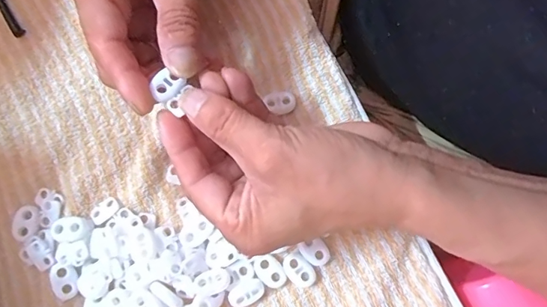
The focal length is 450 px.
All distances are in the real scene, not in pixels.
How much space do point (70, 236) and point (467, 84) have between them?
319 mm

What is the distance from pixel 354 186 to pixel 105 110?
18.2 centimetres

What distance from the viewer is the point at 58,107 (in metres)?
0.30

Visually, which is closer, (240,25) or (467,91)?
(240,25)

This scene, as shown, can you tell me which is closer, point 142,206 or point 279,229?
point 279,229

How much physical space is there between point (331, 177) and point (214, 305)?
117mm

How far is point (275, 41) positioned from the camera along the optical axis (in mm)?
313

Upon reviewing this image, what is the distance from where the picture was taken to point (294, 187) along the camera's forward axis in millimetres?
213

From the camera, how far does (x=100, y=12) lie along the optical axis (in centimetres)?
23.2

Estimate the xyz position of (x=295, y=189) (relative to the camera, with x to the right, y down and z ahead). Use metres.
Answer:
(0.010, 0.017, 0.214)

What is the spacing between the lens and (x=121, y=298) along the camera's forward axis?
0.27m

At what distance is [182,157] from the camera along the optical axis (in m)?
0.24

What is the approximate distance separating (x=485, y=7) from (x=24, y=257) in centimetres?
38.2

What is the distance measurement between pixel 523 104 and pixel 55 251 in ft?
1.14

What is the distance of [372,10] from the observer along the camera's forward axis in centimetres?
39.9

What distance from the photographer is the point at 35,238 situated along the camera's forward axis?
10.90 inches

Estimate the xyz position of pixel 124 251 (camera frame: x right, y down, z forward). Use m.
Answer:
(-0.089, 0.059, 0.270)

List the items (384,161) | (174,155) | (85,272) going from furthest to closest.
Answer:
(85,272)
(174,155)
(384,161)

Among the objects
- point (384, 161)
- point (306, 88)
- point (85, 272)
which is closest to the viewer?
point (384, 161)

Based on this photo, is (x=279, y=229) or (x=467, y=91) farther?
(x=467, y=91)

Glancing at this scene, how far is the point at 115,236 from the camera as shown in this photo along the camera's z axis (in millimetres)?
275

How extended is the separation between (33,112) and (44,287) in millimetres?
114

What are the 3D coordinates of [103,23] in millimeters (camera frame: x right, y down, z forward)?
(-87, -67, 232)
